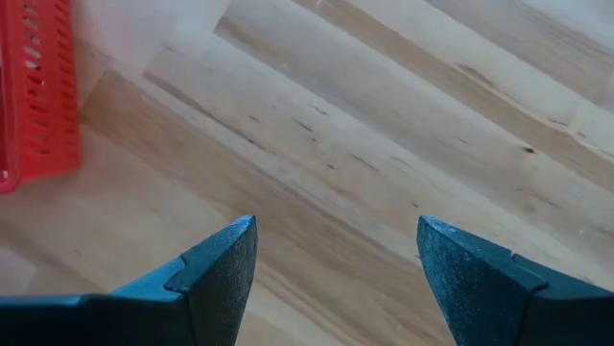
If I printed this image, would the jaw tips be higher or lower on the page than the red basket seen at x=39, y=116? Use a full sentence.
In the image, the jaw tips appear lower than the red basket seen at x=39, y=116.
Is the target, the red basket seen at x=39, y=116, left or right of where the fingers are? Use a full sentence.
With respect to the fingers, the red basket seen at x=39, y=116 is located on the left.
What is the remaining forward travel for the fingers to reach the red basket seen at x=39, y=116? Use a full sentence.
The red basket seen at x=39, y=116 lies ahead of the gripper tips, along the gripper axis, by 0.05 m.
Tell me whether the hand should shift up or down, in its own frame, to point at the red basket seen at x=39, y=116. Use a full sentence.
In the gripper's own frame, pointing straight at the red basket seen at x=39, y=116 requires the gripper to move up.
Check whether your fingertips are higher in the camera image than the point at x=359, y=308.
Yes.
